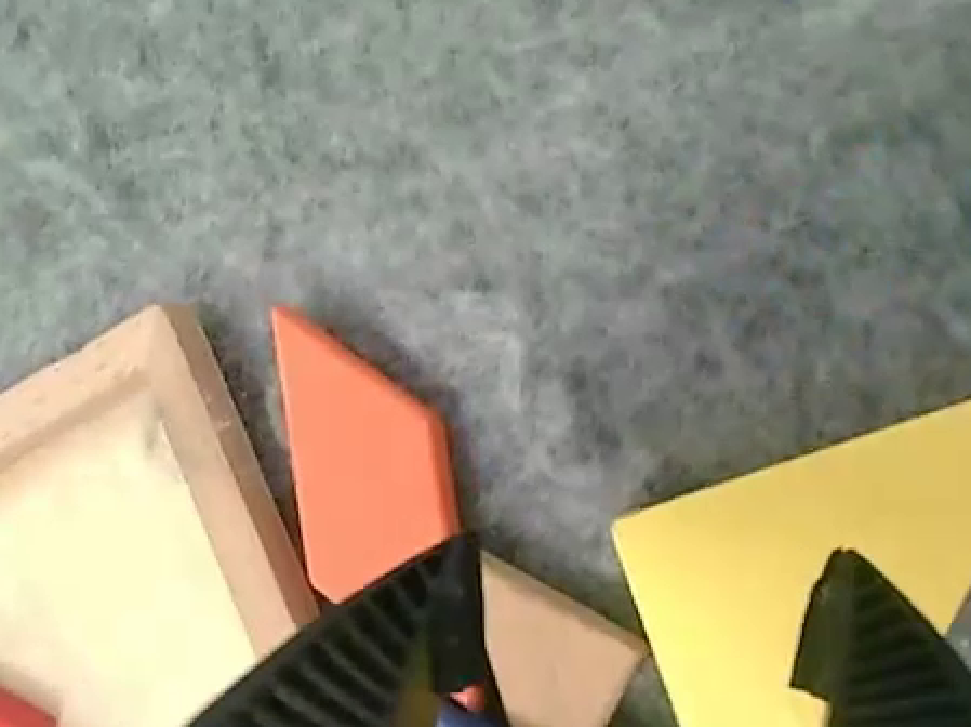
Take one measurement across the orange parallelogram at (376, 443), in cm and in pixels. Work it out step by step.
Real size ≈ 2.9 cm
Opposite edges: (290, 456), (449, 433)
Apparent size = √((449 - 290)² + (456 - 433)²) = 161 px
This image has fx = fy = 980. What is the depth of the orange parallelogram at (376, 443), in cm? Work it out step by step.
Depth = focal length × real size / apparent size = 980 × 2.9 / 161 = 17.7 cm
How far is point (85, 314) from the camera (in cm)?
19.4
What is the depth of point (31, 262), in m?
0.198
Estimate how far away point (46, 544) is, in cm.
19.2
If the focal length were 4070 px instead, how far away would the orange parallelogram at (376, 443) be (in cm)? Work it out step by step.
Depth = focal length × real size / apparent size = 4070 × 2.9 / 161 = 73.3 cm
